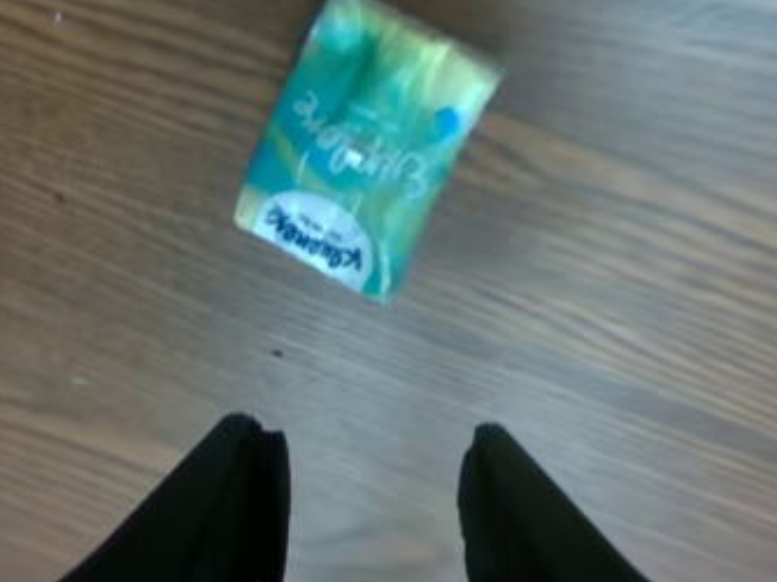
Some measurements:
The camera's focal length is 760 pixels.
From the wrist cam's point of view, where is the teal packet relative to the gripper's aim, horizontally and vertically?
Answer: right by 0.007m / up by 0.012m
